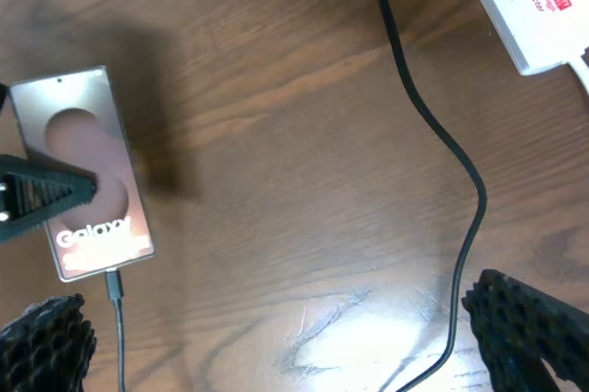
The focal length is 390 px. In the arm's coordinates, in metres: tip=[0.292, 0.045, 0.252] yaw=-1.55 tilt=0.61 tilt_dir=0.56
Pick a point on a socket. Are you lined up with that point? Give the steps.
Socket: at (536, 1)
Spot straight below the gripper: (364, 239)
Offset right in the picture ≈ 0.129 m
Offset up in the picture ≈ 0.178 m
Picture right, in the arm's axes = (cos(yaw), sin(yaw)) = (cos(-1.55), sin(-1.55)) = (0.021, -1.000)
Picture up, in the arm's axes = (-sin(yaw), cos(yaw)) = (1.000, 0.021)
Move = offset right × picture right + offset up × picture up = 0.129 × (0.021, -1.000) + 0.178 × (1.000, 0.021) = (0.181, -0.125) m
New position = tip + move = (0.292, 0.045) + (0.181, -0.125) = (0.473, -0.080) m
Length of the move = √(0.181² + (-0.125)²) = 0.220 m
Lined up (within 0.02 m)? 0.220 ≥ 0.02, so no
